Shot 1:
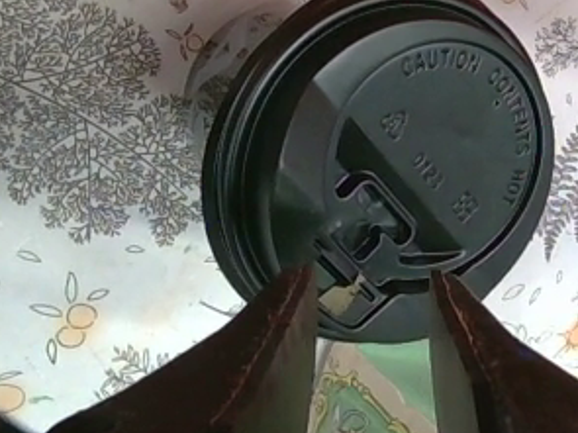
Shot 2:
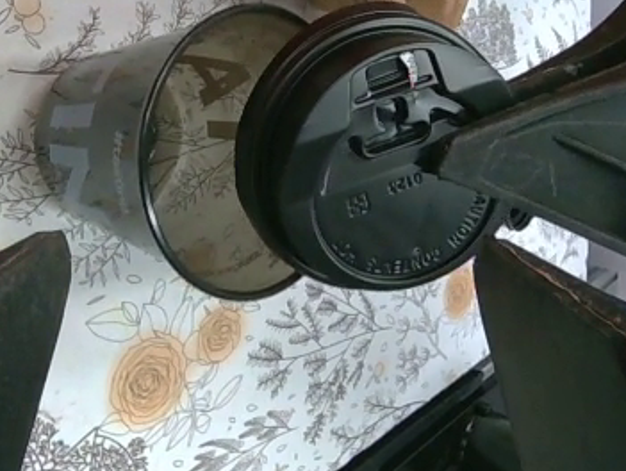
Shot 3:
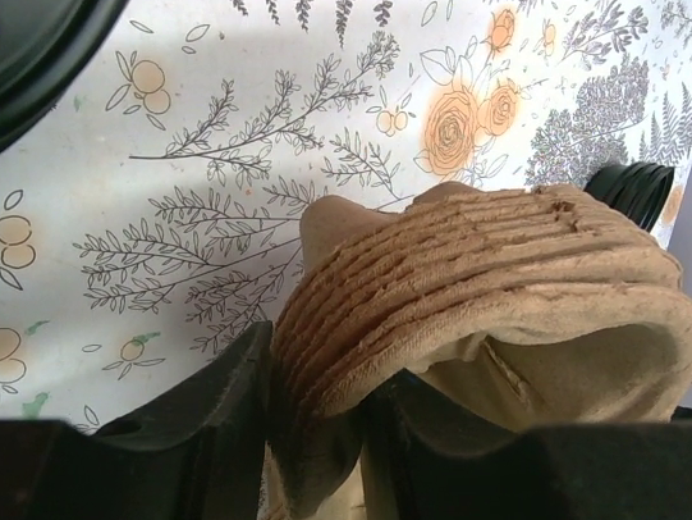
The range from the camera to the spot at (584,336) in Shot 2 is 0.101 meters.
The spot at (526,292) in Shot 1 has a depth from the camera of 0.341 meters.
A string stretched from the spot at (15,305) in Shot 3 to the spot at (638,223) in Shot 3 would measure 0.410 meters.
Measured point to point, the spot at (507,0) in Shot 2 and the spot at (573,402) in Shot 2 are 0.448 meters apart.
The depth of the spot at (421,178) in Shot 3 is 0.251 meters.
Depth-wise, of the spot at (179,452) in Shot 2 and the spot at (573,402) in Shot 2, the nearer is the spot at (573,402) in Shot 2.
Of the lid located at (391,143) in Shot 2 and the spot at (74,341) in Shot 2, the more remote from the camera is the spot at (74,341) in Shot 2.
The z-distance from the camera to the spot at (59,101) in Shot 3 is 0.138 meters.
